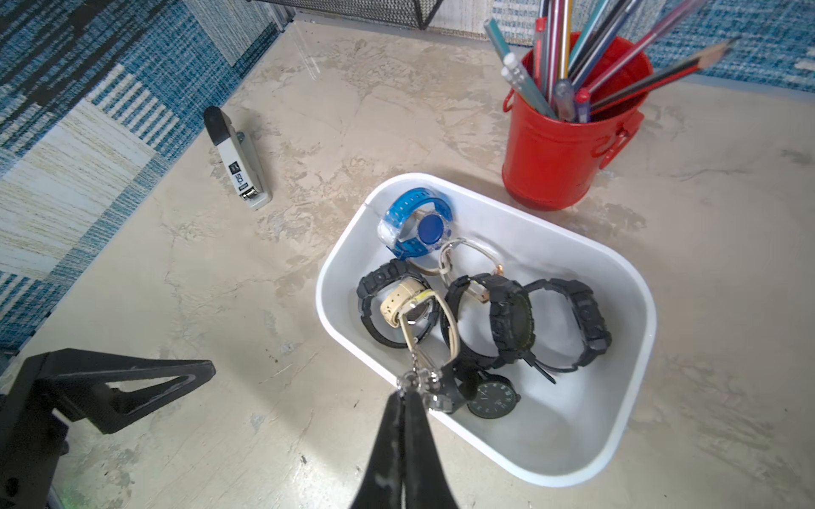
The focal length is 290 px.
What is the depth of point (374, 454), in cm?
7.0
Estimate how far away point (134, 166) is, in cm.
50.3
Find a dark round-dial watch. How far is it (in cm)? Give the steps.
Location: (496, 398)
Opposite edges: (485, 418), (505, 377)
Apparent span = √((505 - 485)² + (418 - 377)²) = 46 px
True span ≈ 3.7 cm
Depth = focal length · true span / apparent span = 290 · 3.7 / 46 = 23.3 cm
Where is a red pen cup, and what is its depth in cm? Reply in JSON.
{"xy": [558, 154], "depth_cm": 24.2}
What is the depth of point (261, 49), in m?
0.610
